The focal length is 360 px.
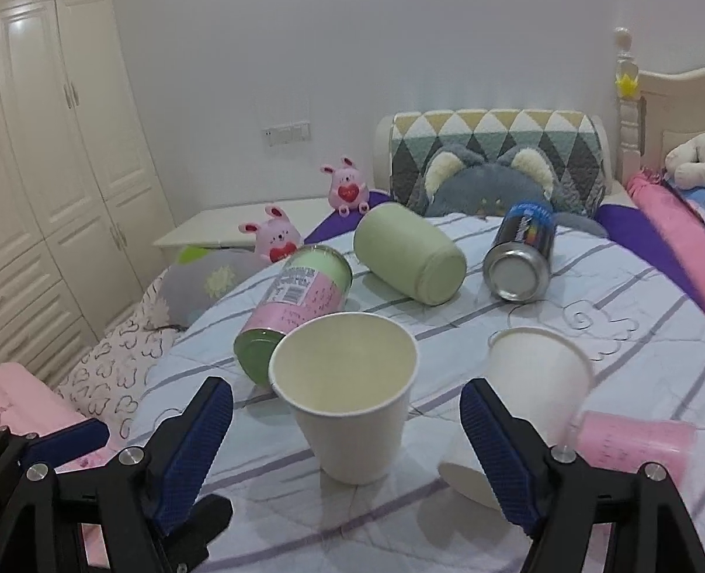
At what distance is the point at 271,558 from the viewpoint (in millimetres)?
155

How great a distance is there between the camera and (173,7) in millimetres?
1130

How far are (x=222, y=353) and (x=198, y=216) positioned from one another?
1.568 m

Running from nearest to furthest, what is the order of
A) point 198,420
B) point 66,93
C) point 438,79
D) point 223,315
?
point 198,420, point 223,315, point 438,79, point 66,93

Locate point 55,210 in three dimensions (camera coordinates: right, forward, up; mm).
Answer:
(-1392, 1243, 363)

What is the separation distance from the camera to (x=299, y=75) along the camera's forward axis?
47.09 inches

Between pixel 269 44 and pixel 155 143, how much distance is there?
3.005 ft

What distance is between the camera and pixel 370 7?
0.953 metres

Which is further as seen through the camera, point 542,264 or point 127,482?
point 542,264

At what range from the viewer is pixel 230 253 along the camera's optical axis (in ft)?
4.014

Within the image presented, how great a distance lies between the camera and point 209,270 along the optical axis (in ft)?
3.773

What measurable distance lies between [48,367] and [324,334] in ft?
5.909

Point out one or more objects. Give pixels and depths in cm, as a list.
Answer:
- white paper cup (348, 395): 20.4 cm
- pink cup (638, 442): 11.7 cm

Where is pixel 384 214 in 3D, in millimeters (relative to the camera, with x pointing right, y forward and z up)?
(32, 360, 73)

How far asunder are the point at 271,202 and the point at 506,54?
116.4cm

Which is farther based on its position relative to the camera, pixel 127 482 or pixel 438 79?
pixel 438 79

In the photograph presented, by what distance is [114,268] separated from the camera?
1.595 meters

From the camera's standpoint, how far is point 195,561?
85 millimetres
